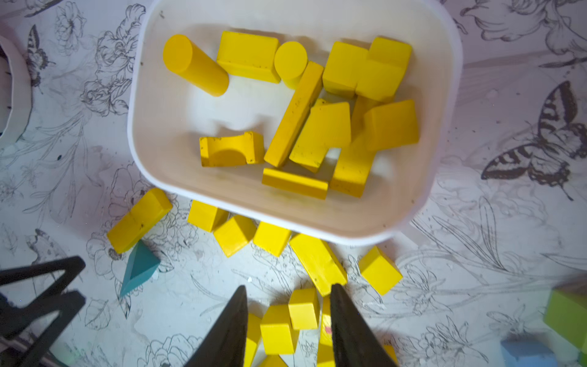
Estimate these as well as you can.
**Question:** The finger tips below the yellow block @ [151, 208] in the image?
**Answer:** Yes

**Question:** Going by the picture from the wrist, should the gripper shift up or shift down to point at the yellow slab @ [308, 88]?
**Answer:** Up

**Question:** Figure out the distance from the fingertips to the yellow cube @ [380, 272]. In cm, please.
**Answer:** Approximately 12.0cm

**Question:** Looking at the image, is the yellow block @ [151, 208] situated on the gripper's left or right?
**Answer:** Left

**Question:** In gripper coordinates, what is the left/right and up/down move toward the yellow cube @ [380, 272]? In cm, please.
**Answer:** Right by 7.9cm, down by 6.0cm

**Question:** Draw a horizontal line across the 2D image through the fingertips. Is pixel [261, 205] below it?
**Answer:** No

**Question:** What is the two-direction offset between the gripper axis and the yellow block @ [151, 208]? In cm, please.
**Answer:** Left by 16.4cm, down by 5.0cm

